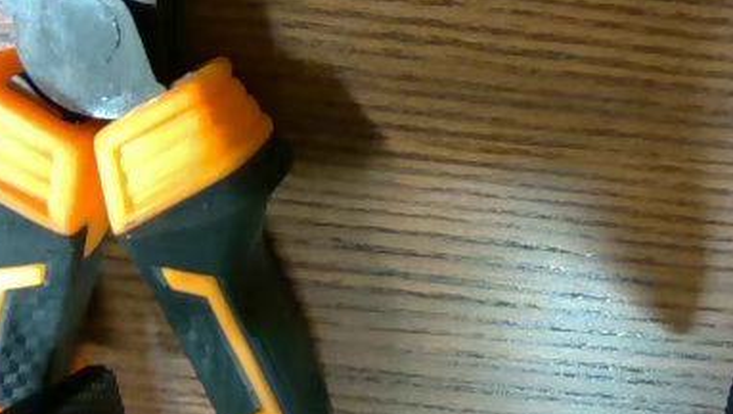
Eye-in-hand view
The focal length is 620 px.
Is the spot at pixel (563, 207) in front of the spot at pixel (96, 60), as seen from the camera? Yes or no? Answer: No
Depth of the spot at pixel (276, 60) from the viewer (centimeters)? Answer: 8.5 cm
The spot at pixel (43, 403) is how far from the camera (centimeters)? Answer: 8.3 cm
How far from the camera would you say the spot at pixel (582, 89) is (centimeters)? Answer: 8.4 cm
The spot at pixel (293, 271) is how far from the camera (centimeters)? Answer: 10.2 cm
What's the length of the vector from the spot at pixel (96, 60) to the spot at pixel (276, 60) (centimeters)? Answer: 2.3 cm
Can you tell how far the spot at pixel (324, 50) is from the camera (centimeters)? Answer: 8.4 cm
